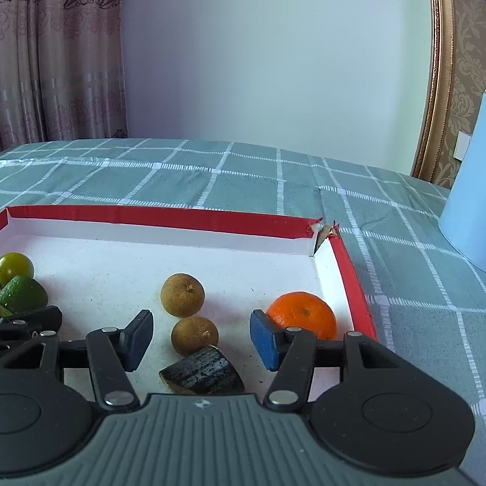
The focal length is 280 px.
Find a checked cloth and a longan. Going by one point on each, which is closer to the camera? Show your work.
Checked cloth: at (205, 176), depth ≈ 38.2 cm
Longan: at (194, 335), depth ≈ 14.9 cm
Compare the depths: 14.9 < 38.2
Closer to the camera: longan
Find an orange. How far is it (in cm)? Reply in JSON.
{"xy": [302, 314], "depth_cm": 14.8}
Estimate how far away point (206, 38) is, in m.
0.854
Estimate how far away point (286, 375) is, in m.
0.066
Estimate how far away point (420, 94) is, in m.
0.599
